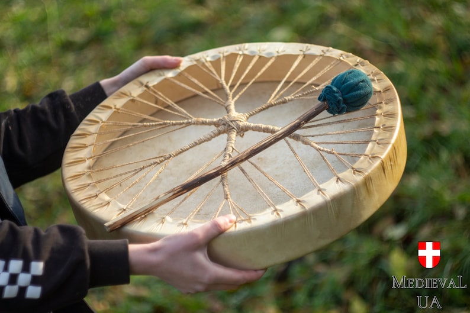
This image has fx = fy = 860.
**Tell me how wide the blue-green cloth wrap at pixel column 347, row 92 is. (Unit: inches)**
2.1 in

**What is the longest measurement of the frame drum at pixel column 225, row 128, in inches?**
19.9 in

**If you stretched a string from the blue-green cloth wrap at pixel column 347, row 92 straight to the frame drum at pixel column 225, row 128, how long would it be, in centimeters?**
19.9 cm

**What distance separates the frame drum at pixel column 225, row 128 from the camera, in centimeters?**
127.9 cm

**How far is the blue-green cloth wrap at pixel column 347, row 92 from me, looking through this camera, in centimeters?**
118.3 cm

